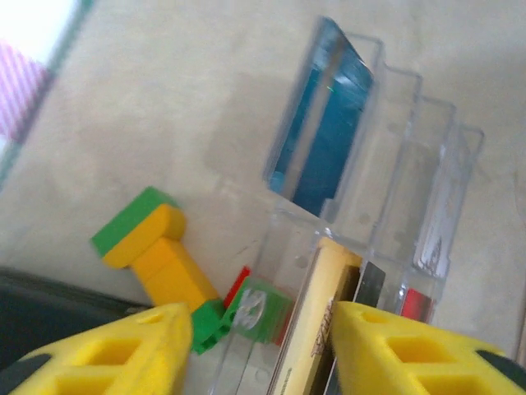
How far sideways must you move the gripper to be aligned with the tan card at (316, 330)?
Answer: It comes to 3 centimeters to the right.
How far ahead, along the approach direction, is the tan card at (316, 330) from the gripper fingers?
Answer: Around 4 centimeters to go.
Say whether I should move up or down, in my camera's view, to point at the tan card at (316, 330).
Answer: Go down to aim at the tan card at (316, 330).
